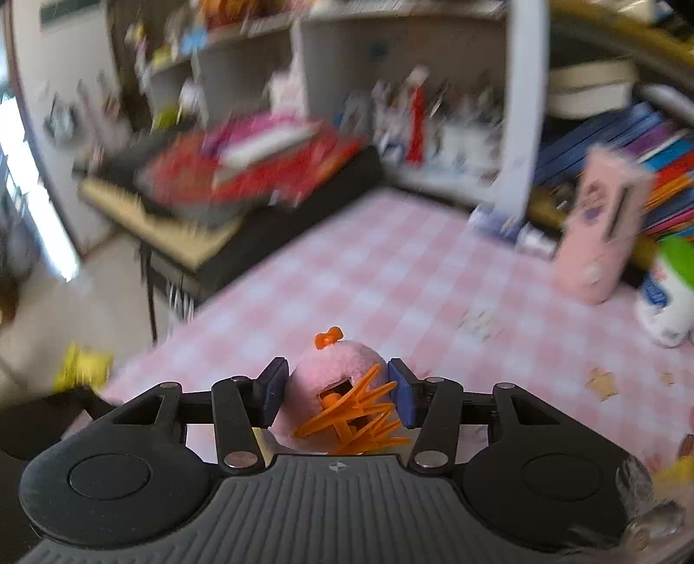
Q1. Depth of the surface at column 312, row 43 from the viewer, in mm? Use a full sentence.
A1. The estimated depth of the surface at column 312, row 43 from the camera is 510 millimetres.

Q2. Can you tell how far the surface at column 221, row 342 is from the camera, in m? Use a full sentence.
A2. The surface at column 221, row 342 sits 0.301 metres from the camera.

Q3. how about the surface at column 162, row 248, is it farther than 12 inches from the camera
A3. yes

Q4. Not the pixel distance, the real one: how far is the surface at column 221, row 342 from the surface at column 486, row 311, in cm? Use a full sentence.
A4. The vector from the surface at column 221, row 342 to the surface at column 486, row 311 has a length of 26.5 centimetres.

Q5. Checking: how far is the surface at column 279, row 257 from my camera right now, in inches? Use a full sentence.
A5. The z-distance from the camera to the surface at column 279, row 257 is 15.5 inches.

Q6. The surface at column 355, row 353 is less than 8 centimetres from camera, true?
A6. no

